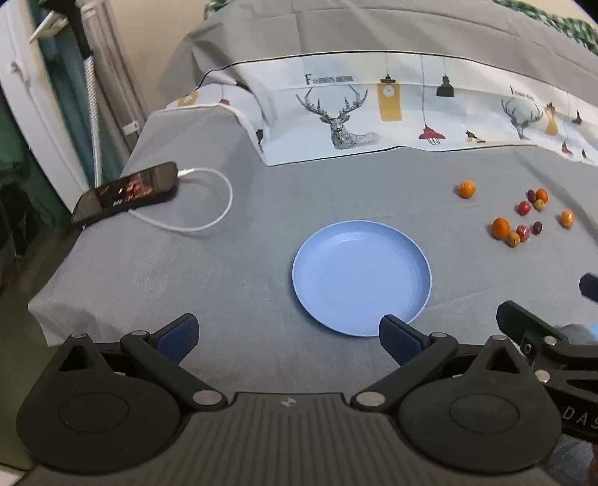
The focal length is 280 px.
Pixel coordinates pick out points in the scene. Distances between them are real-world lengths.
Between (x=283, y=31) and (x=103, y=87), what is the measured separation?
53.8 cm

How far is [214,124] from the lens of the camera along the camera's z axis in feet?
1.518

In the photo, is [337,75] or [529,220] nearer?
[529,220]

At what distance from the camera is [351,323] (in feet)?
1.147

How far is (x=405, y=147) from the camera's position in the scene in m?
0.604

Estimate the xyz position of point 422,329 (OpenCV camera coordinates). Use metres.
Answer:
(0.176, 0.108, 0.332)

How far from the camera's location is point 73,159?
2.365ft

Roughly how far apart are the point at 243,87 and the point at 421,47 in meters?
0.480

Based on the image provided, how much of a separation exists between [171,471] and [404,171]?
0.620 metres

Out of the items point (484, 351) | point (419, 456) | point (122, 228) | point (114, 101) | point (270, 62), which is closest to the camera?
point (419, 456)

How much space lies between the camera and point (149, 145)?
0.434m

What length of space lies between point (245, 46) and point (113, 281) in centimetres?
62.5

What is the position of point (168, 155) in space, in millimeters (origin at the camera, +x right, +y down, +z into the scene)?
(-185, -142, 374)

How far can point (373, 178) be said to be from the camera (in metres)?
0.546

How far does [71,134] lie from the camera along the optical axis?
0.646m

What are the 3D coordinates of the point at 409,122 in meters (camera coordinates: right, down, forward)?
(0.318, -0.343, 0.646)

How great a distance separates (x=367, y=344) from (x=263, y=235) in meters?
0.233

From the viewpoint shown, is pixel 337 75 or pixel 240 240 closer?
pixel 240 240

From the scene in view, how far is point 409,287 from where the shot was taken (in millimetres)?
370

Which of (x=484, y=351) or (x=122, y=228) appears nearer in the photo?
(x=484, y=351)

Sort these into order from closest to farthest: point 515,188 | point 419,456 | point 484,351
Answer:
point 419,456
point 484,351
point 515,188

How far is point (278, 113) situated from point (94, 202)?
487 millimetres

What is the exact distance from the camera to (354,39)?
539 mm
